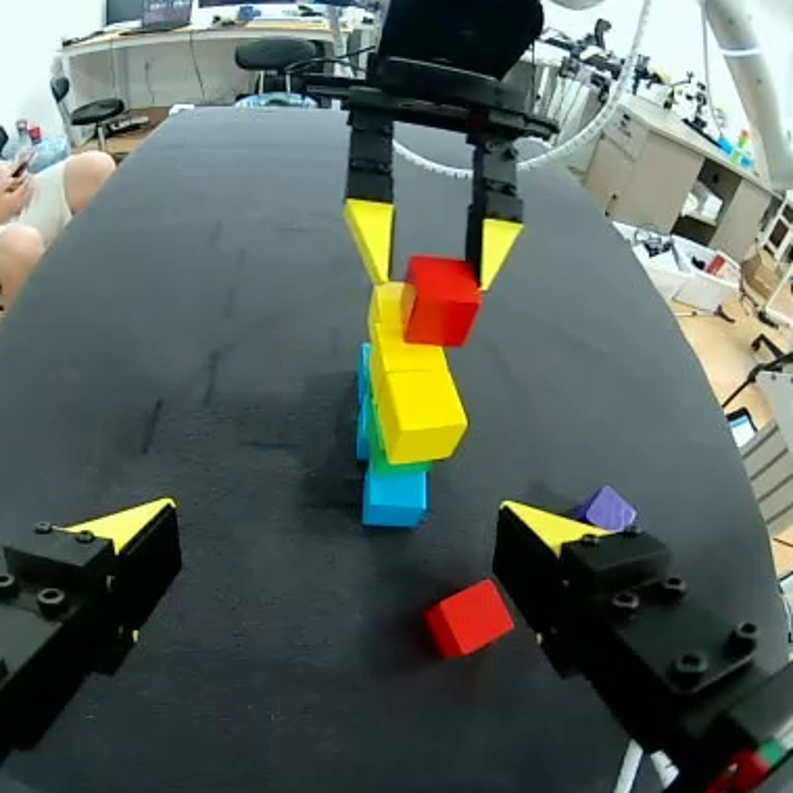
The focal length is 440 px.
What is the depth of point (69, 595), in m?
0.058
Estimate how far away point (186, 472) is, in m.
0.245
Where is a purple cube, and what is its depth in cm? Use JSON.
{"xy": [604, 510], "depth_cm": 21.0}
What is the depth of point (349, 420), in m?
0.280
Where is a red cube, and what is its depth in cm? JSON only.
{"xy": [443, 297], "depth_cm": 18.6}
